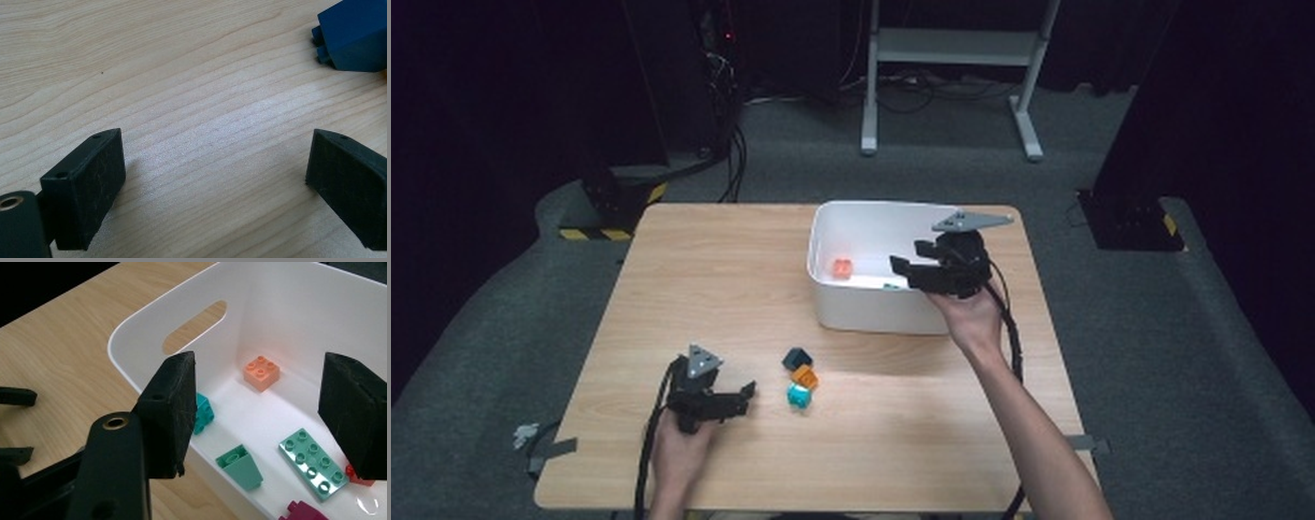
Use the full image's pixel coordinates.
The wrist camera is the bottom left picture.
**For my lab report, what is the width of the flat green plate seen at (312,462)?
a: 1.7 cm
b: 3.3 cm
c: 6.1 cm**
b: 3.3 cm

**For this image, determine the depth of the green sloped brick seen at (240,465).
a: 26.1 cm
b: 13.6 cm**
a: 26.1 cm

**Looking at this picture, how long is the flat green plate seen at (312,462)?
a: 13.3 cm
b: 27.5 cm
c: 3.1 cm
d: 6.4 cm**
d: 6.4 cm

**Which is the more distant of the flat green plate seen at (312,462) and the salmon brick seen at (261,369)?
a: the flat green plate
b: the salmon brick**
b: the salmon brick

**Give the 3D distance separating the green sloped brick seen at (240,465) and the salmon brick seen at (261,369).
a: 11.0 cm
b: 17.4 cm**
a: 11.0 cm

